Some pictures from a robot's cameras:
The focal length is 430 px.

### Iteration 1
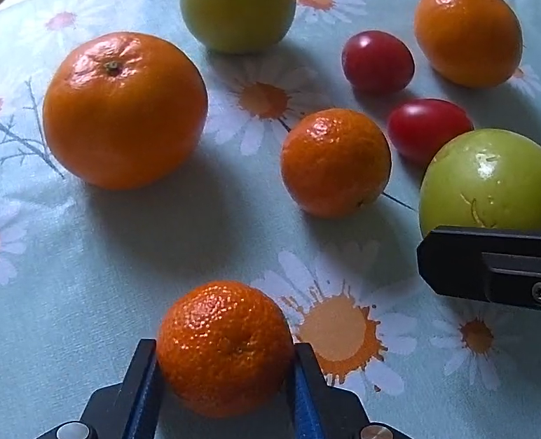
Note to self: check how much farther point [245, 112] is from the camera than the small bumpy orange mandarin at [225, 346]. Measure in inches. 3.2
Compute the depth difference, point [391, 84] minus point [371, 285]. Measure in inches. 1.5

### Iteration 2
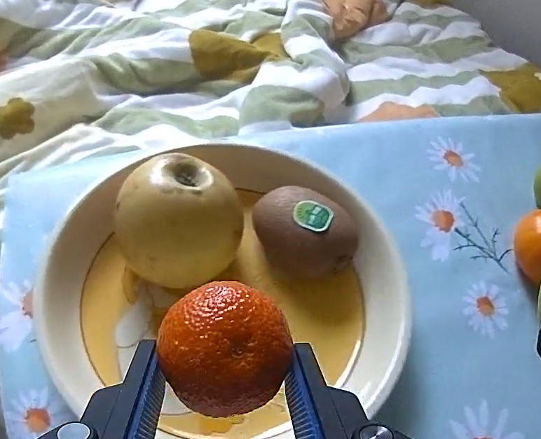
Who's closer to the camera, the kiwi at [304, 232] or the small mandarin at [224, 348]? small mandarin
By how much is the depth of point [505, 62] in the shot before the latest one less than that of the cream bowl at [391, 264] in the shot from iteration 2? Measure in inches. 2.2

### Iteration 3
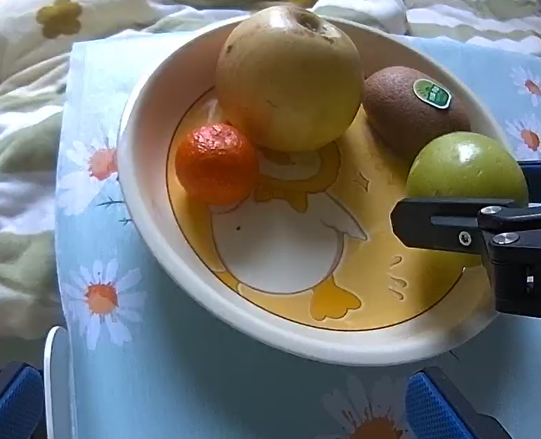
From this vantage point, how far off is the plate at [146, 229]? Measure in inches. 5.9

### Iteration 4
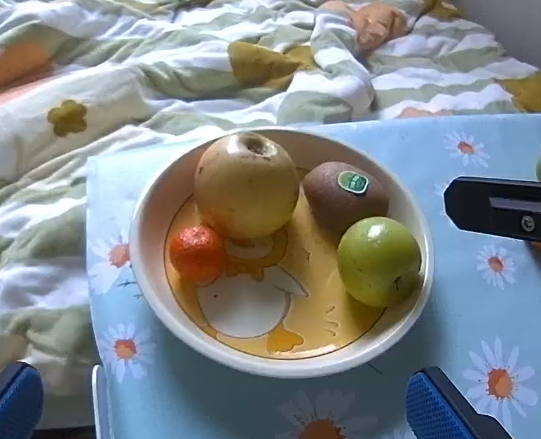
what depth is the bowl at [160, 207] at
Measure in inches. 11.5
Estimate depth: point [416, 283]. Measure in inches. 10.2
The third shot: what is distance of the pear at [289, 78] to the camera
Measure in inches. 6.9
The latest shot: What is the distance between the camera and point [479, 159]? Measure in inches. 15.7
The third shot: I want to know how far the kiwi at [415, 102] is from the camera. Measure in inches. 8.0
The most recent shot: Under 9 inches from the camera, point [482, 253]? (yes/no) No
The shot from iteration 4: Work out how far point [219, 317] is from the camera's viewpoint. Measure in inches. 10.3
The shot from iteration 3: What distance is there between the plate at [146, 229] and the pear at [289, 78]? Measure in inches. 3.4
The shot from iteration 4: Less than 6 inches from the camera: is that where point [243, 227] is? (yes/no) No
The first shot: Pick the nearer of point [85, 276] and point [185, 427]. point [185, 427]
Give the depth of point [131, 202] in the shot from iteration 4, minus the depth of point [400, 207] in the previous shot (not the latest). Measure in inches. 6.5
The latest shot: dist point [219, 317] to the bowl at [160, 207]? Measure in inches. 3.5
